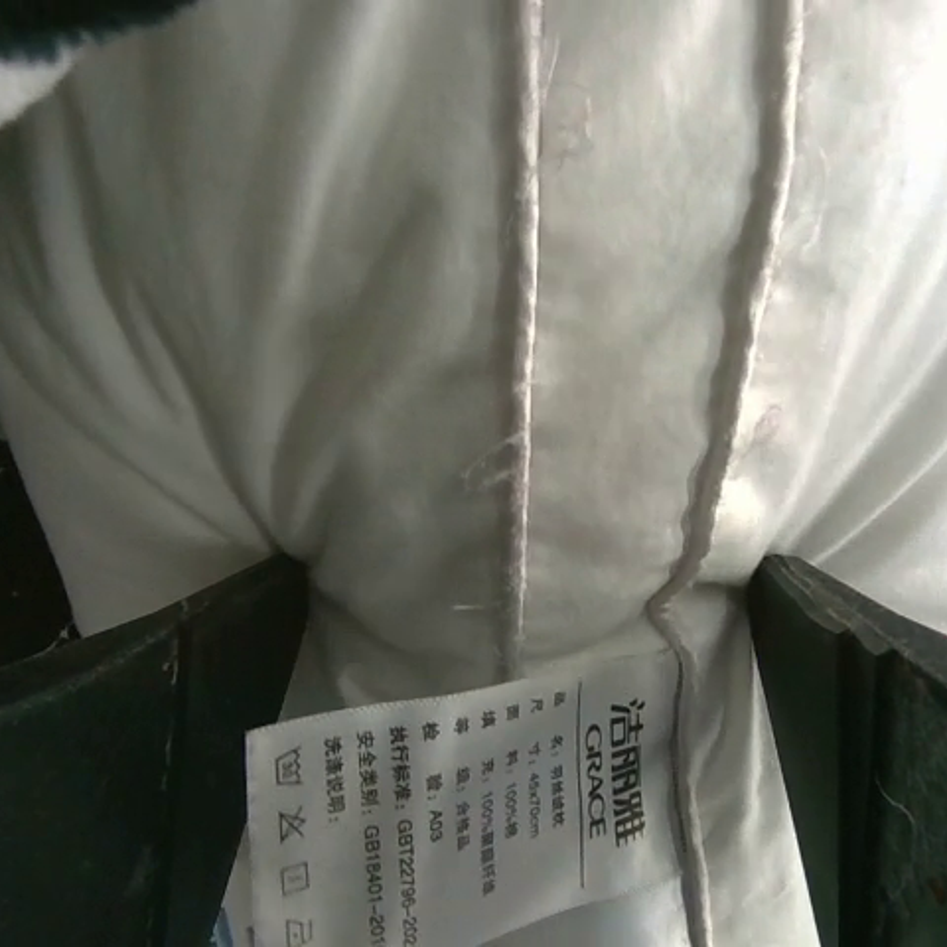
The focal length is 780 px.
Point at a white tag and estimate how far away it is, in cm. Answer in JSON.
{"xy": [456, 819], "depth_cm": 12.3}
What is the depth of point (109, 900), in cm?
9.0
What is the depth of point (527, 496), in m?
0.125
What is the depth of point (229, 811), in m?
0.121
